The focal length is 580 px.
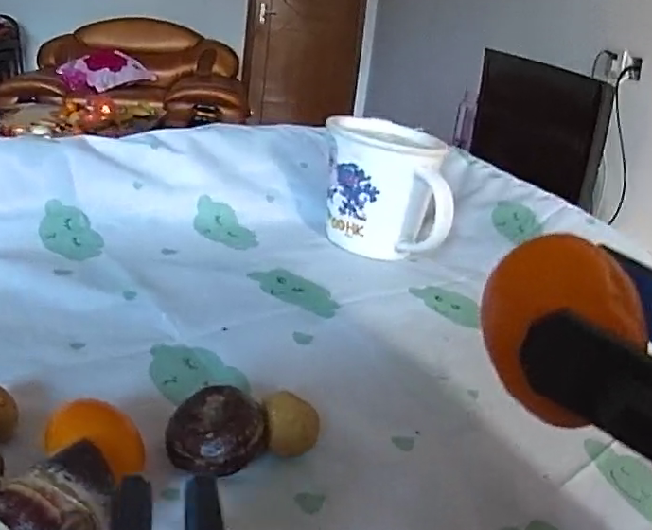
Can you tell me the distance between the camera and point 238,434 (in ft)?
0.703

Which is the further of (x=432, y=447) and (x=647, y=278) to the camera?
(x=432, y=447)

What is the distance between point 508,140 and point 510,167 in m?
0.099

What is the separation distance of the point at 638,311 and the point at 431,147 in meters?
0.350

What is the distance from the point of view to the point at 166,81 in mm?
3448

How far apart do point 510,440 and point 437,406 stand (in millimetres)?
44

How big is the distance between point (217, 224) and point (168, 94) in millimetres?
3056

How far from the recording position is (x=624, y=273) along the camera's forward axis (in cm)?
13.0

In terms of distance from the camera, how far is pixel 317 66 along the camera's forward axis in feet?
14.220

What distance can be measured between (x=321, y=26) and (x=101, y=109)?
2.673 meters

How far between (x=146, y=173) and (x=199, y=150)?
58 millimetres

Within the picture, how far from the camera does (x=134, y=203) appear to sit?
43.1 cm

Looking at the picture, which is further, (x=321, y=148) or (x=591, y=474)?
(x=321, y=148)

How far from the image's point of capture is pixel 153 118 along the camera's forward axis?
2.325m

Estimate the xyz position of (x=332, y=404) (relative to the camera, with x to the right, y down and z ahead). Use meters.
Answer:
(0.004, 0.067, 0.277)

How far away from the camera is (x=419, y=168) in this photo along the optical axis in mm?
430

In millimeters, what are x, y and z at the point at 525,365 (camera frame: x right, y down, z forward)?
(43, 19, 117)

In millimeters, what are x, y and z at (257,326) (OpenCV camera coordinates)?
(-39, 35, 328)

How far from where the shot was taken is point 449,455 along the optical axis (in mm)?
261

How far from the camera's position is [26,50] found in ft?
12.346

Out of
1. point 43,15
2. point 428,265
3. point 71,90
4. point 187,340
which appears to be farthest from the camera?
point 43,15

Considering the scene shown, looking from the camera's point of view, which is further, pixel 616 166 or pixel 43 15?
pixel 43 15

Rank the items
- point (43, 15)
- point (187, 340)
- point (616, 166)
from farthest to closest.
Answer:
point (43, 15) → point (616, 166) → point (187, 340)
